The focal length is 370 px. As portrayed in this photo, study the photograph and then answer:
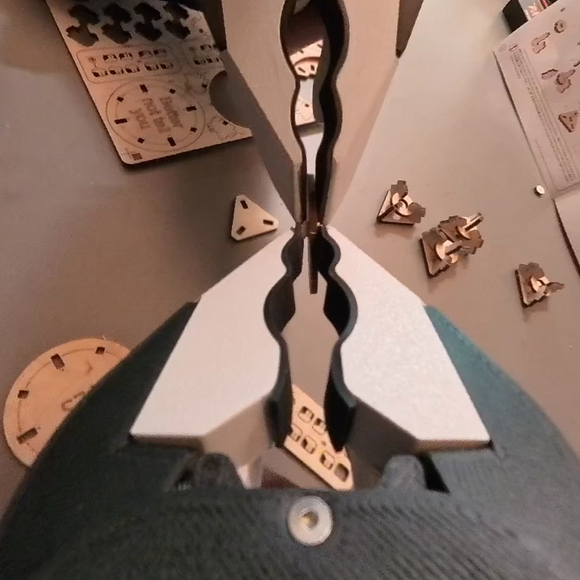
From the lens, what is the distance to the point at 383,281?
0.333 ft

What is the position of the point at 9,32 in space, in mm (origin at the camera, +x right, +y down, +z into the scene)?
(-158, -148, 211)

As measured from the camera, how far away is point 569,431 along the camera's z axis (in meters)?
0.23

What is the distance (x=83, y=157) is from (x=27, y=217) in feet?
0.14

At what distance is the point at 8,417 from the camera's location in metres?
0.16

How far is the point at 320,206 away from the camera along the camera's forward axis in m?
0.14

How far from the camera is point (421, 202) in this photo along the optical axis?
26.0 centimetres

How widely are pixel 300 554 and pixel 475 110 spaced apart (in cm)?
36.9

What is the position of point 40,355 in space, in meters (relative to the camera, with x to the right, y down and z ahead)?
(-0.105, 0.026, 0.167)

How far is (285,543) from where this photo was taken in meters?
0.05

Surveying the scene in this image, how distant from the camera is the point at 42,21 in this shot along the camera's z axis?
0.715ft

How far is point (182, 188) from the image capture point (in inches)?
8.29

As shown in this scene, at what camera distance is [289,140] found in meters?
0.12

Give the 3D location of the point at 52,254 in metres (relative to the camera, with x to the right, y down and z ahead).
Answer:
(-0.111, -0.019, 0.182)
